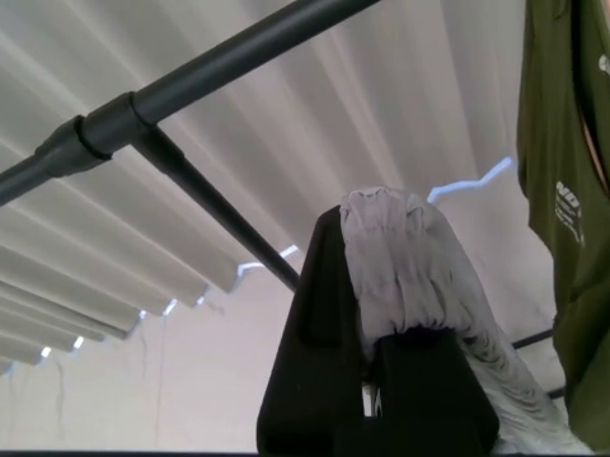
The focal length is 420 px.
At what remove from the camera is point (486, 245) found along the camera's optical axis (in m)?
1.332

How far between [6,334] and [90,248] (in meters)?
0.760

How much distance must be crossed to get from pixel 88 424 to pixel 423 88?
1.774 metres

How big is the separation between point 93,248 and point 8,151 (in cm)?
41.5

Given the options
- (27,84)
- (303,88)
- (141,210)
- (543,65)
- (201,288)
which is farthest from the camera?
(201,288)

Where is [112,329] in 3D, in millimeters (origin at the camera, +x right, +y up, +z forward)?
(-825, -436, 1781)

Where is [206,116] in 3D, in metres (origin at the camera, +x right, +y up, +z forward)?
(-0.250, 0.287, 1.061)

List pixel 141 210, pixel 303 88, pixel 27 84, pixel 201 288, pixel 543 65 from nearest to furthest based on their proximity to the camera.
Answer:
pixel 543 65 → pixel 27 84 → pixel 303 88 → pixel 141 210 → pixel 201 288

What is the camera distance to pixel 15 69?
2.852 ft

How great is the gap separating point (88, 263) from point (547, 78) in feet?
4.840

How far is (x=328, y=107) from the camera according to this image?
1.129 m

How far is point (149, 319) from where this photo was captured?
1.823m

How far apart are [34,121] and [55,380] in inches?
55.05

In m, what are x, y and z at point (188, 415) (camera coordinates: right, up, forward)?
(-0.417, -0.678, 1.484)

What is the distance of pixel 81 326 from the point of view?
5.638 feet

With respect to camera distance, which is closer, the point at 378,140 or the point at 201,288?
the point at 378,140

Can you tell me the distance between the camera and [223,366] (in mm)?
1533

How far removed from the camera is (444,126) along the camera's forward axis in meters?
1.243

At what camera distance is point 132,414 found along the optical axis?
62.75 inches

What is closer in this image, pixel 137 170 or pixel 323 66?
pixel 323 66

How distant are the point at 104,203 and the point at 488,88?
1150mm

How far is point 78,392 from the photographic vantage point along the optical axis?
1779 mm

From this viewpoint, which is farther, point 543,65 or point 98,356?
point 98,356
